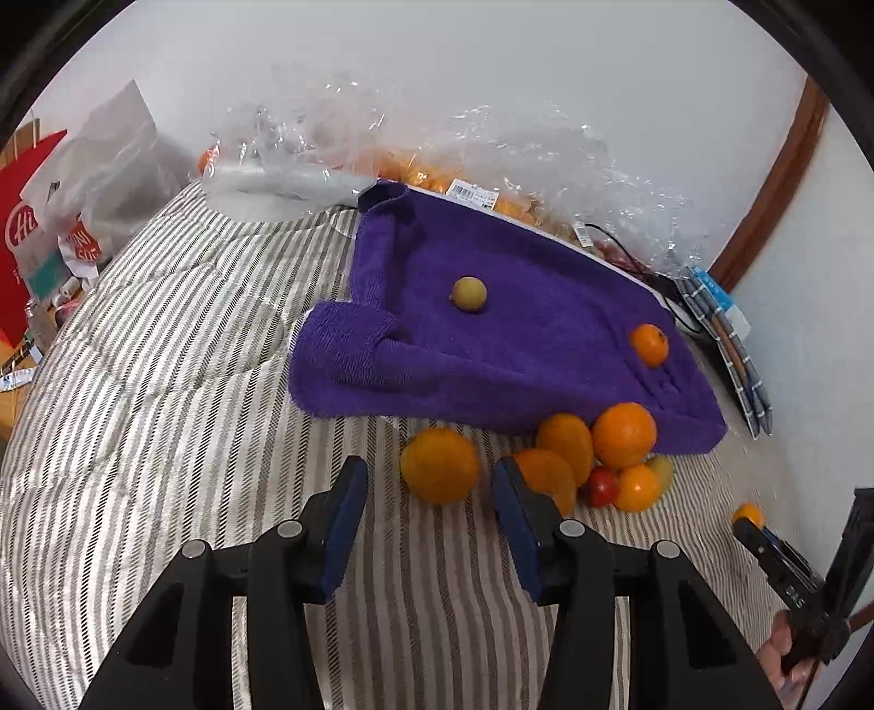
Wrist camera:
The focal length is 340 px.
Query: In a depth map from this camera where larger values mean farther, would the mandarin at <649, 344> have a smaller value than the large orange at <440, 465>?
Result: no
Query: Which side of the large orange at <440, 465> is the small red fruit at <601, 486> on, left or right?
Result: right
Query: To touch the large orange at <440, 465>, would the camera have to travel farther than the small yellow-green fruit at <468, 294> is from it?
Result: no
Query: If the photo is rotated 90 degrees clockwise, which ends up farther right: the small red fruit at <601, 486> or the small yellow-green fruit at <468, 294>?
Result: the small yellow-green fruit
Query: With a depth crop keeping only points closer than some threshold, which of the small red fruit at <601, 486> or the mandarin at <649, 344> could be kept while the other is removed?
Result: the small red fruit
